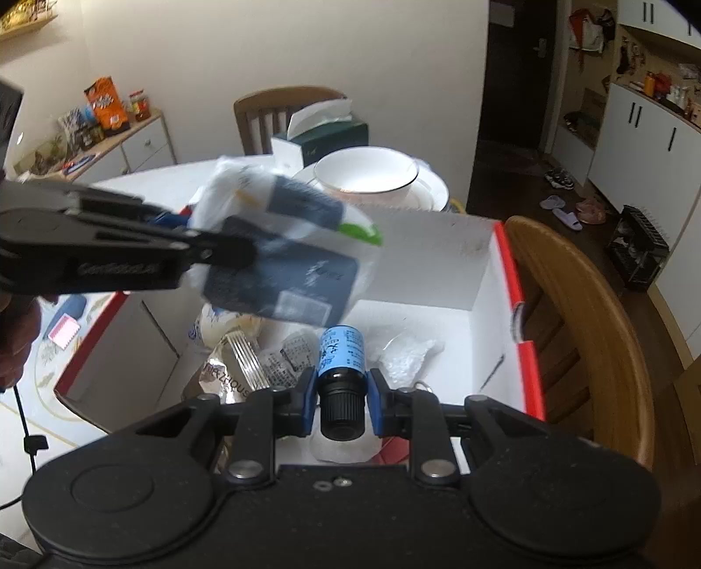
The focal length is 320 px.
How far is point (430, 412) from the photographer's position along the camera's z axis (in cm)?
8.4

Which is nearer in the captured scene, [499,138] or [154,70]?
[154,70]

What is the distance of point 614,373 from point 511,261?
19.3 cm

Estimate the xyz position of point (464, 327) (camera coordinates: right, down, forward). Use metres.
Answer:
(0.115, 0.027, 0.295)

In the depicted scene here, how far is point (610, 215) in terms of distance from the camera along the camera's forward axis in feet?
5.36

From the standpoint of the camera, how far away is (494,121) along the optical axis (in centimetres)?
229.1

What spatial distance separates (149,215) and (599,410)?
42.8cm

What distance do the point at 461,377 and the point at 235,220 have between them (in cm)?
21.5

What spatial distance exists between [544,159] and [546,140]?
207 millimetres

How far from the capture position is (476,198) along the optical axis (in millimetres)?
1842

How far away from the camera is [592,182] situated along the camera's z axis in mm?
1766

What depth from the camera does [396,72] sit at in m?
0.95

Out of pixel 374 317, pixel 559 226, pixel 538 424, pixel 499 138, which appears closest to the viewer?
pixel 538 424

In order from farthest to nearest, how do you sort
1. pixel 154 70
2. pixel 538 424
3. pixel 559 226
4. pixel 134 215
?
pixel 559 226 → pixel 154 70 → pixel 134 215 → pixel 538 424

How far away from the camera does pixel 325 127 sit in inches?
18.74

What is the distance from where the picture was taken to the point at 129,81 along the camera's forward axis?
3.086 feet

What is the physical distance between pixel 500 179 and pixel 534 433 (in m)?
2.40

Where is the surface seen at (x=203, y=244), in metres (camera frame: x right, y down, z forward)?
(-0.069, -0.028, 0.151)

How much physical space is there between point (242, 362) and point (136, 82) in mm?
1464

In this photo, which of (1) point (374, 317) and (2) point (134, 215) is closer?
(2) point (134, 215)

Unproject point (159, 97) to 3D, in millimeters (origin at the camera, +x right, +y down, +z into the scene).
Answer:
(-774, -853, 1023)

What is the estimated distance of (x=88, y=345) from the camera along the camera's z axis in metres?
0.17

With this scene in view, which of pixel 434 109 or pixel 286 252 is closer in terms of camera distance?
pixel 286 252
